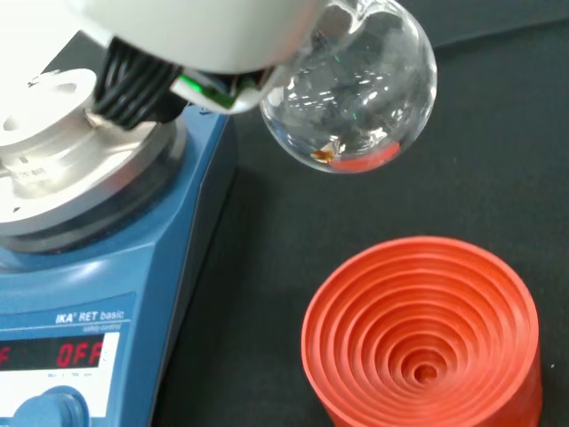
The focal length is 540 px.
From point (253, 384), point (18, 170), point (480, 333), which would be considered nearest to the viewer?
point (480, 333)

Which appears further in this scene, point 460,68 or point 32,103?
point 460,68

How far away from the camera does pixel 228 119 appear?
1.310 ft

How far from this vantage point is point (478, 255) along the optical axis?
22.9 cm

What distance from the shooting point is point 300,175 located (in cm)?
40.1

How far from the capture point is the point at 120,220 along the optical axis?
0.318 metres

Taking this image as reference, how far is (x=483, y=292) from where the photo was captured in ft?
0.753

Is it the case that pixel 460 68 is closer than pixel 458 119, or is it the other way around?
pixel 458 119

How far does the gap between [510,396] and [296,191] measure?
8.96 inches

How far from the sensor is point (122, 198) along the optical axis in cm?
31.3

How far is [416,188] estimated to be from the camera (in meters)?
0.347

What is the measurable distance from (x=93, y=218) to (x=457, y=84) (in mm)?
275

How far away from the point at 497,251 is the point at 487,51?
203 mm

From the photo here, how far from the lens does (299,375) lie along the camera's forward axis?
28.2 centimetres

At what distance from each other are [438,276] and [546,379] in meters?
0.062

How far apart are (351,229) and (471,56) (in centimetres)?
19.0

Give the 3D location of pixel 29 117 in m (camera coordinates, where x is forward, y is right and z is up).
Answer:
(0.340, -0.159, 0.060)

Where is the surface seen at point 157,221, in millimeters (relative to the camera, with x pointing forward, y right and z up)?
(317, -75, -5)

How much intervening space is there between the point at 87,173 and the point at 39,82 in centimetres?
9.0

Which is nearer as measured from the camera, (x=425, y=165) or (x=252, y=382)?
(x=252, y=382)

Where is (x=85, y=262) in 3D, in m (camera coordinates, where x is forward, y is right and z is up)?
(0.308, -0.113, -0.027)

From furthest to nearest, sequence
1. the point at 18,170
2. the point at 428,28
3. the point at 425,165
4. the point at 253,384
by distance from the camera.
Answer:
the point at 428,28
the point at 425,165
the point at 18,170
the point at 253,384

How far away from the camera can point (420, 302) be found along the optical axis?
254 mm
